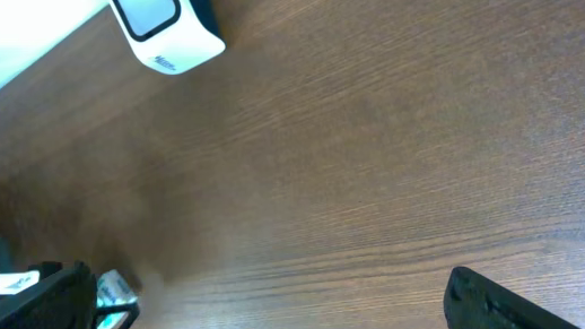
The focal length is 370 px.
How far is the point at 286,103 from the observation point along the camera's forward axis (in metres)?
0.38

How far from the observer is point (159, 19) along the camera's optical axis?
1.177 ft

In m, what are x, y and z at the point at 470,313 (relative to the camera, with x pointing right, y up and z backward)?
(0.041, -0.034, -0.087)

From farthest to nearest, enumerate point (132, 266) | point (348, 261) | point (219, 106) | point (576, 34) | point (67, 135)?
point (67, 135) > point (132, 266) > point (219, 106) > point (348, 261) > point (576, 34)

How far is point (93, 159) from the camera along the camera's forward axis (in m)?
0.51

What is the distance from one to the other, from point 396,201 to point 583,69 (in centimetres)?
17.3

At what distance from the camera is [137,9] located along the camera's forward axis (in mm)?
363

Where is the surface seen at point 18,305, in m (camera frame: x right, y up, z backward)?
(-0.052, -0.027, -0.066)

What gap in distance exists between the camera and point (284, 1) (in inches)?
14.85

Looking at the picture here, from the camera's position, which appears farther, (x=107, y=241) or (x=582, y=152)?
(x=107, y=241)

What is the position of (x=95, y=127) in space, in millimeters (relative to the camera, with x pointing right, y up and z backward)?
(-282, 53, -503)

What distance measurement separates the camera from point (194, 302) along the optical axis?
449 mm

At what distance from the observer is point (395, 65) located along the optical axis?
13.28 inches

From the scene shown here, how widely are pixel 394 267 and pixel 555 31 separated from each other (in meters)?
0.23

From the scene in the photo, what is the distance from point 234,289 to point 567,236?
0.32 meters

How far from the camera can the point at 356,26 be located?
1.147 ft

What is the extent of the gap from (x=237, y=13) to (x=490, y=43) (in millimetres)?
252

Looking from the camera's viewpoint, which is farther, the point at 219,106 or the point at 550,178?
the point at 219,106

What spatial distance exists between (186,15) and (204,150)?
0.15 metres

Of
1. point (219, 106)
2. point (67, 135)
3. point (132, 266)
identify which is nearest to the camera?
point (219, 106)

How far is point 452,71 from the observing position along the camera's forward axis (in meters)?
0.32

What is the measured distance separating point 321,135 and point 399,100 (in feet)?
0.27

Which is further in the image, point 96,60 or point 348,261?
point 96,60
